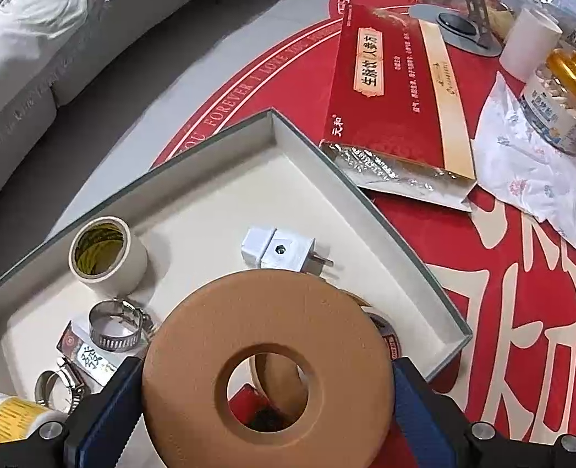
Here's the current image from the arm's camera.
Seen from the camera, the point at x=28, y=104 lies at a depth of 0.574 m.
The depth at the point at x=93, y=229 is 0.201 m.
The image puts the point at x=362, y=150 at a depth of 0.241 m.
